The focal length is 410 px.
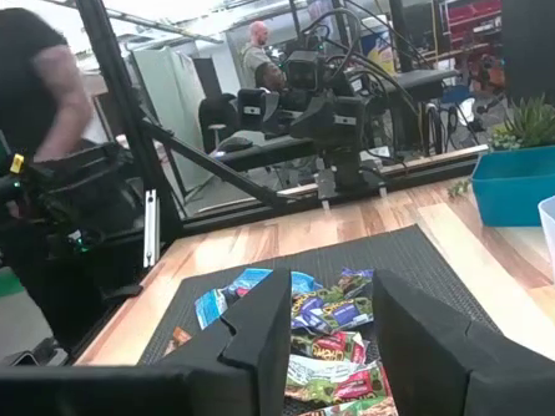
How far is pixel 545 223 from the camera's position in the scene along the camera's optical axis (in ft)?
1.136

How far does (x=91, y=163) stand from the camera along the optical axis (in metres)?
0.793

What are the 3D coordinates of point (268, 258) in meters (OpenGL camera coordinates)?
(-0.012, -0.076, -0.609)

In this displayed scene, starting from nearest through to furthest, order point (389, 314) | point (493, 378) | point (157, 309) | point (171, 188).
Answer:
point (493, 378) < point (389, 314) < point (157, 309) < point (171, 188)

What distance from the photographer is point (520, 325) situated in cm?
33.3

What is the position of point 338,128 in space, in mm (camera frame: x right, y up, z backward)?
(88, 113, -581)

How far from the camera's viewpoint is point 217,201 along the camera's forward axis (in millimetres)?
857

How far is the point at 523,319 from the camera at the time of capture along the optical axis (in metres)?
0.341

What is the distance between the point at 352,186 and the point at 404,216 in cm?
14.9

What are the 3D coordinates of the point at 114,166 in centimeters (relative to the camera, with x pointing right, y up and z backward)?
(-31.8, 8.1, -80.6)

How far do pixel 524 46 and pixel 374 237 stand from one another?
3.655 m

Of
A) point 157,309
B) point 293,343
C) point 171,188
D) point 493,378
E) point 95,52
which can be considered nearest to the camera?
point 493,378

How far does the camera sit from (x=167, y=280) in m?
0.628

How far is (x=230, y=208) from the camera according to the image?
0.842 metres

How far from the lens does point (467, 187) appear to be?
655 millimetres

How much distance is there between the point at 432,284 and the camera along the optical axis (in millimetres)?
426

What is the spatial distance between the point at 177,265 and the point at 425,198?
0.426 m

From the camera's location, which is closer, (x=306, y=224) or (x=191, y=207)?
(x=306, y=224)

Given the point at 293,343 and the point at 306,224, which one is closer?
the point at 293,343

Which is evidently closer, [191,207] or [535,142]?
[535,142]

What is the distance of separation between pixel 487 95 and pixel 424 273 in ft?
11.742

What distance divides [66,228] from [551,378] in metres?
0.930

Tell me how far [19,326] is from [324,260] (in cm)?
293.8
